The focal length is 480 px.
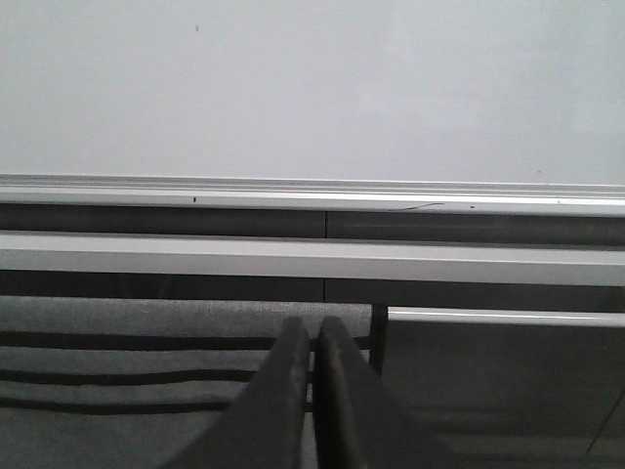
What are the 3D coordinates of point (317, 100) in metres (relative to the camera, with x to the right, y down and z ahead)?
(0.002, -0.062, 0.259)

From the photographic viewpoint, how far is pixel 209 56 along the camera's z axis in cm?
25.0

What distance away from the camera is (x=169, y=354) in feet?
1.214

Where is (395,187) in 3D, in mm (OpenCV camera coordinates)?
(49, -16, 285)

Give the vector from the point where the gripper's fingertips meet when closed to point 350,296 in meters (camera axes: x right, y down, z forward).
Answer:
(0.027, 0.026, 0.230)

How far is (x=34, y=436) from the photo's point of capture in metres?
0.438

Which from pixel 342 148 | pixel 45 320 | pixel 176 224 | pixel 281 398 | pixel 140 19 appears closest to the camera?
pixel 281 398

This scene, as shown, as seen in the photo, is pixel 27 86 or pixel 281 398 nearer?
pixel 281 398

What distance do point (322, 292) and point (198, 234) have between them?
0.314ft

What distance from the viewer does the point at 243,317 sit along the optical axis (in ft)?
1.151

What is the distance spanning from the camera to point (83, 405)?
1.330ft

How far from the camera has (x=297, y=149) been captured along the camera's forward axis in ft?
0.904

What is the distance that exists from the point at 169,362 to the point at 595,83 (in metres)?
0.337

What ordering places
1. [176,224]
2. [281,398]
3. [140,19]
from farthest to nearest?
[176,224], [140,19], [281,398]

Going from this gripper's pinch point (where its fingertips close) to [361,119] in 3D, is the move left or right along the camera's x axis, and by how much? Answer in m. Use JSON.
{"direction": "right", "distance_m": 0.027}

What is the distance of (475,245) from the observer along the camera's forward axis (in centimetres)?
31.6

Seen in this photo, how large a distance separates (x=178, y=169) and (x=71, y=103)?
66 millimetres

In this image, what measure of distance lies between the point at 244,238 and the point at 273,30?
0.138m

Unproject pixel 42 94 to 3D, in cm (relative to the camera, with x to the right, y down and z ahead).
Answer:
(-14.8, -6.6, 26.6)

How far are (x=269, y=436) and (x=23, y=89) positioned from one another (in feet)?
0.882

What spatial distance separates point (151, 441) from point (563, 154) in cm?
40.8

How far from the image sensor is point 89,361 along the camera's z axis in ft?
1.230

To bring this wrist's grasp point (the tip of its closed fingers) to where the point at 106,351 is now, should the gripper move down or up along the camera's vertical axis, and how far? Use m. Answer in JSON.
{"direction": "down", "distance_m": 0.071}

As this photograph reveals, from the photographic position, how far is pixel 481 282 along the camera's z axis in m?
0.328

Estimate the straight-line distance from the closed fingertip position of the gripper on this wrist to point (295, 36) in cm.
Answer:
17.5

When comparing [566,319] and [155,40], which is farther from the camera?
[566,319]

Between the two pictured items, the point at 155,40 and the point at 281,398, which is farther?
the point at 155,40
